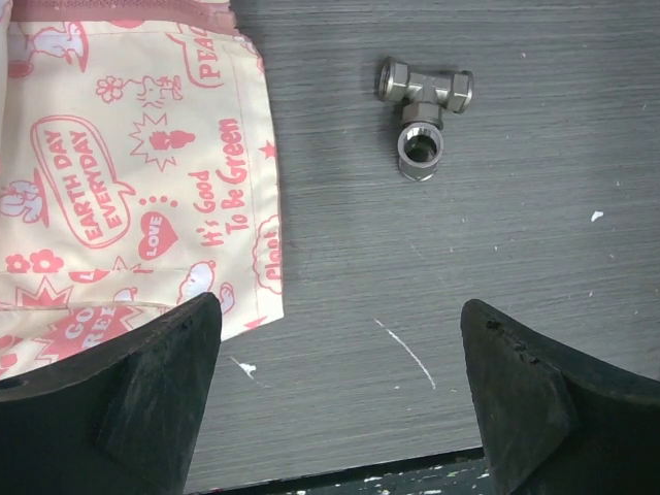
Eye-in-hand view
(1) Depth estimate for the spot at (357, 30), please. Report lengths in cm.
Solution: The depth is 27 cm.
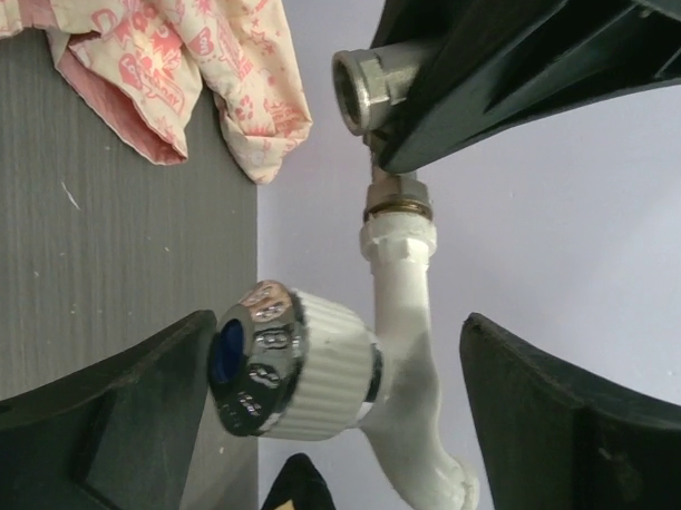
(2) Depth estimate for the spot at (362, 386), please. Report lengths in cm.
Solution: The depth is 12 cm.
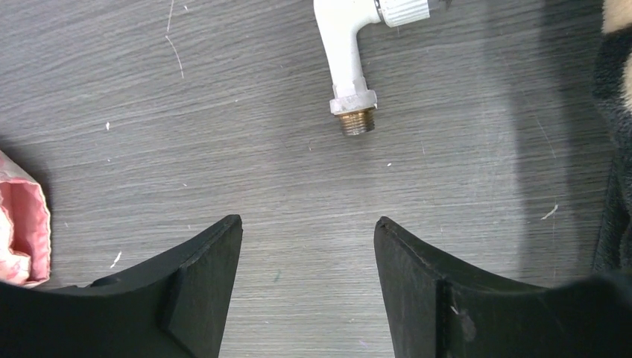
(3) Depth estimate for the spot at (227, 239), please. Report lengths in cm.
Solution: The depth is 13 cm.
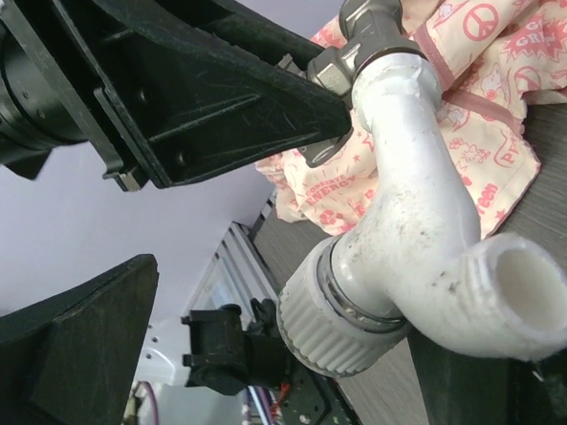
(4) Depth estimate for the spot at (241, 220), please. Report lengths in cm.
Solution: The depth is 80 cm.
